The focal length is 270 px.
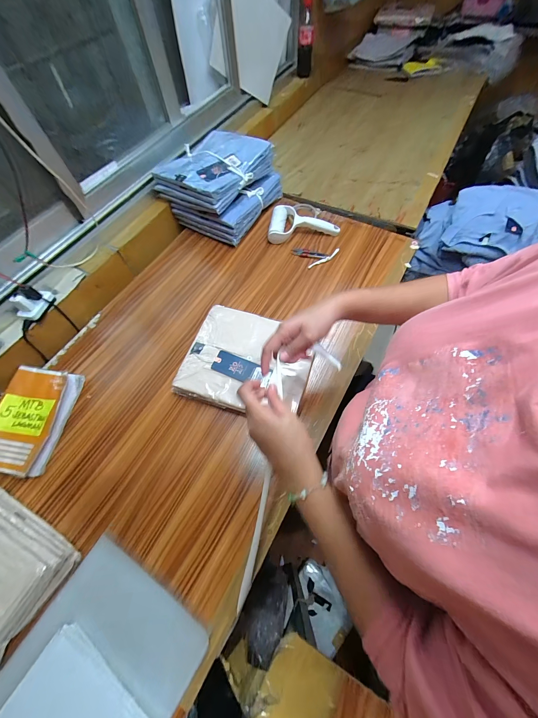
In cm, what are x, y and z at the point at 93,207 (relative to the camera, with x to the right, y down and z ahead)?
(-42.8, -36.9, 64.8)

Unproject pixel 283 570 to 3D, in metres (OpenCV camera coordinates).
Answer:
(0.058, 0.863, 1.087)

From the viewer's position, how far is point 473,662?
0.512ft

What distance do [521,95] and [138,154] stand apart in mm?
1850

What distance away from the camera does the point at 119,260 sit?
67.1cm

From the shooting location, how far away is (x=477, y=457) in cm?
17.1

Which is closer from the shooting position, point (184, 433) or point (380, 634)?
point (380, 634)

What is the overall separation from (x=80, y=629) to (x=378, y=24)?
2.463m

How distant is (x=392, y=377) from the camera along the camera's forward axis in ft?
0.892

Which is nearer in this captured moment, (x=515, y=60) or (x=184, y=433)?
(x=184, y=433)

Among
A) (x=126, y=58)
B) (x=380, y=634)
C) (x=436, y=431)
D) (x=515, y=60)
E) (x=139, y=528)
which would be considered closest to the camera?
(x=436, y=431)

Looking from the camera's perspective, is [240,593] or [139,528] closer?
[240,593]

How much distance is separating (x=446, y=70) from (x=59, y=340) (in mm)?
1911

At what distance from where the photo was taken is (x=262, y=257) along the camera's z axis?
72.9 centimetres

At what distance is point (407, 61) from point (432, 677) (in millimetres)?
2005

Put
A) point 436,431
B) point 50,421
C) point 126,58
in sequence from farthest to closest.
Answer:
1. point 126,58
2. point 50,421
3. point 436,431

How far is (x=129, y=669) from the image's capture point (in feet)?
1.218

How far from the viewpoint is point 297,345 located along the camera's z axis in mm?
373

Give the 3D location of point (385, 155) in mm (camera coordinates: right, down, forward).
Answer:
(395, -686, 899)

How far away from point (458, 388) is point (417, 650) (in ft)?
0.717

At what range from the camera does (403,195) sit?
2.630 feet

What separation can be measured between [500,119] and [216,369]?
1935 millimetres

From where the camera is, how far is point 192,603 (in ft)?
1.311
